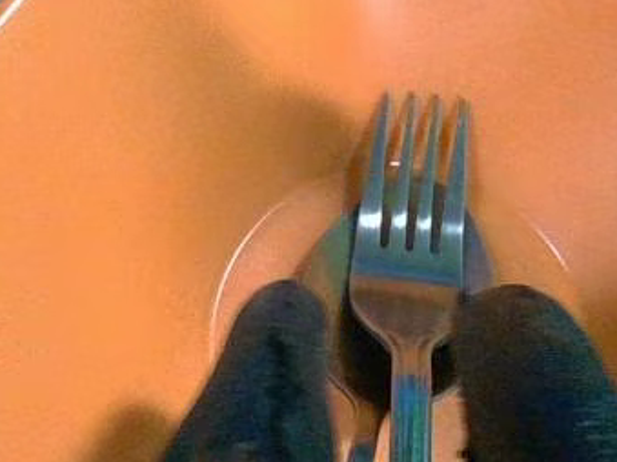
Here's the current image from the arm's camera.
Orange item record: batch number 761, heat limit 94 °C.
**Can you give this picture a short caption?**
Cutlery on a glossy orange surface

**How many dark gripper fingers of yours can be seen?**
Two of your dark gripper fingers can be seen.

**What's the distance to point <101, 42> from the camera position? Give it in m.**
0.133

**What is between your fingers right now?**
A metal fork is between your fingers, with what looks like a spoon under it.

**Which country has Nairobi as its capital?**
Nairobi is the capital of Kenya.

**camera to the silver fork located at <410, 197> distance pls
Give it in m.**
0.150

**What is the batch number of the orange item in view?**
The batch number of the orange item is 761.

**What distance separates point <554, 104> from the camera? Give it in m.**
0.153

